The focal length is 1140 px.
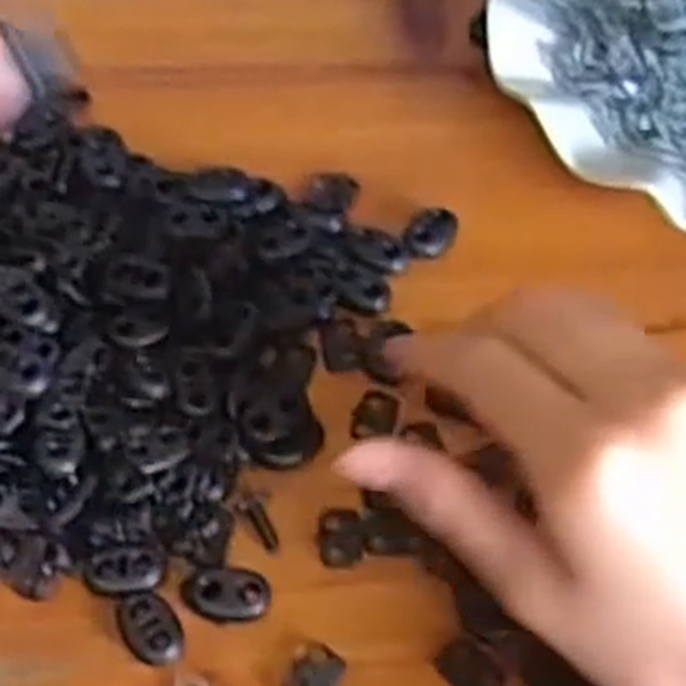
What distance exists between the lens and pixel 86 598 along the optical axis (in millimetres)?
310

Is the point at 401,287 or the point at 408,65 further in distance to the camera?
the point at 408,65

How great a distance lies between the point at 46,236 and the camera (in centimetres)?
36.8

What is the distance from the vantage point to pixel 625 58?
16.54 inches

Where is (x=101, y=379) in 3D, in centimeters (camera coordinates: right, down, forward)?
(-7.3, 1.1, 33.9)

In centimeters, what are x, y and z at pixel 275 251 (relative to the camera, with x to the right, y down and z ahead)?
(-2.2, -2.9, 37.4)

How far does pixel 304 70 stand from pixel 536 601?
25.6 centimetres

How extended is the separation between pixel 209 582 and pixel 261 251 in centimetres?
11.6

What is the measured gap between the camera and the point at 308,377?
36.1cm

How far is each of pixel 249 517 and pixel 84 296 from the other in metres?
0.090

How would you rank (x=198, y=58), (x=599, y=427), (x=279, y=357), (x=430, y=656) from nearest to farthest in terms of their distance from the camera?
1. (x=599, y=427)
2. (x=430, y=656)
3. (x=279, y=357)
4. (x=198, y=58)

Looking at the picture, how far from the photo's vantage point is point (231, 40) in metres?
0.452

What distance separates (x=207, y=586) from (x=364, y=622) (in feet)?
0.146

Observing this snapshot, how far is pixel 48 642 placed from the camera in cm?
30.5

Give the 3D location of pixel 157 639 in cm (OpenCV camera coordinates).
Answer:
(-5.0, 8.0, 30.1)

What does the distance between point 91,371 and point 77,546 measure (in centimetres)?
5.5

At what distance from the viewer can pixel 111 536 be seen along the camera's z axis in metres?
0.314

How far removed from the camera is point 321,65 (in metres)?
0.449

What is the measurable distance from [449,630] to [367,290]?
0.115m

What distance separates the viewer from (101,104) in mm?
420

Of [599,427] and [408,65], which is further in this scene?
[408,65]

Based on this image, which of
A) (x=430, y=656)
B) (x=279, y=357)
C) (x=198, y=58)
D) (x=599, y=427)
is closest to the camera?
(x=599, y=427)
